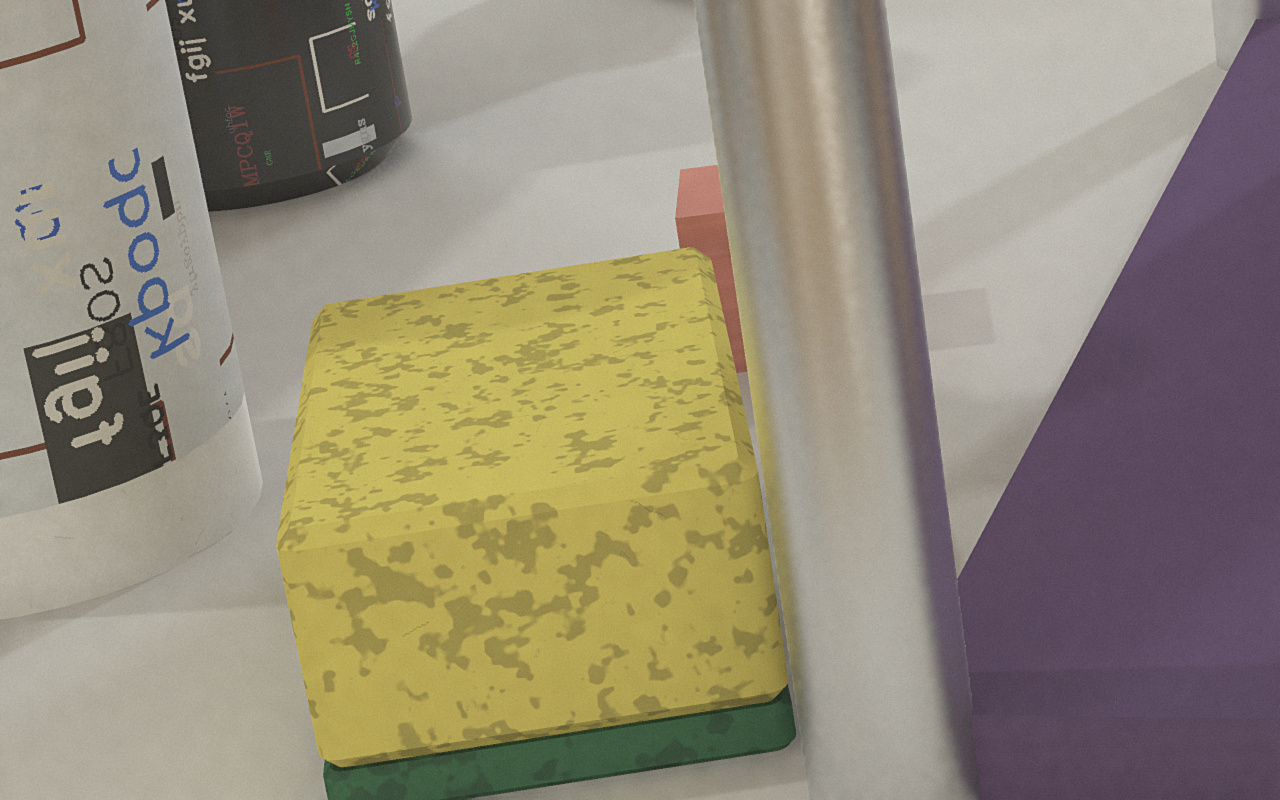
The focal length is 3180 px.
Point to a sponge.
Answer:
(530, 535)

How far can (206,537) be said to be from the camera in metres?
0.457

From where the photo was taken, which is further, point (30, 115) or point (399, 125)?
point (399, 125)

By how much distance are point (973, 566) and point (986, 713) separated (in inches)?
1.57

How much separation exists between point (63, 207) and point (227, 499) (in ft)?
0.177

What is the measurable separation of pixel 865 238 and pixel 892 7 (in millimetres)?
382

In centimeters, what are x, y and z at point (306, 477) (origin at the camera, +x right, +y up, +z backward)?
(-3.9, -0.9, -37.5)

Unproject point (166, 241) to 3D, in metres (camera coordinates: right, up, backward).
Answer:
(-0.067, 0.022, -0.446)

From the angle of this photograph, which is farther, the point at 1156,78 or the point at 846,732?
the point at 1156,78

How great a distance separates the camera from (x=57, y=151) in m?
0.429

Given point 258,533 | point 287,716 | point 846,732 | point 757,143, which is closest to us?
point 757,143

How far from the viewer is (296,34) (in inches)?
24.01

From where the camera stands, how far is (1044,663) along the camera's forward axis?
35.8 cm

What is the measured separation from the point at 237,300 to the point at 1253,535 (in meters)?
0.238

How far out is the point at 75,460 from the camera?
440 mm

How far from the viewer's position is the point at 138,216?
440mm

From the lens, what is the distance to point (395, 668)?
0.364m

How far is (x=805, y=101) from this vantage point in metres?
0.318
